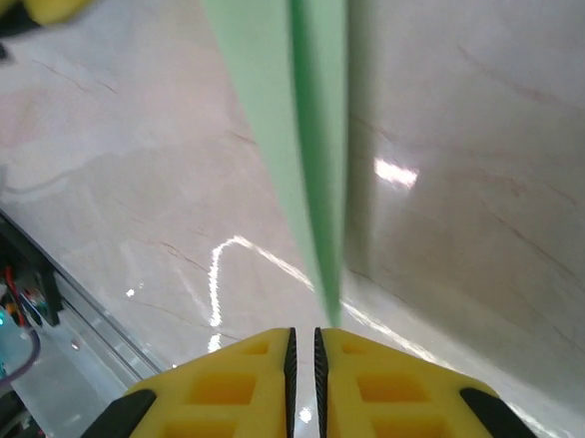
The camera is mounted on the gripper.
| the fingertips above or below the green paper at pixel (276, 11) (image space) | below |
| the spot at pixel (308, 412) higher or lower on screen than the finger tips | lower |
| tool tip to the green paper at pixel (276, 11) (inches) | 3.1 |
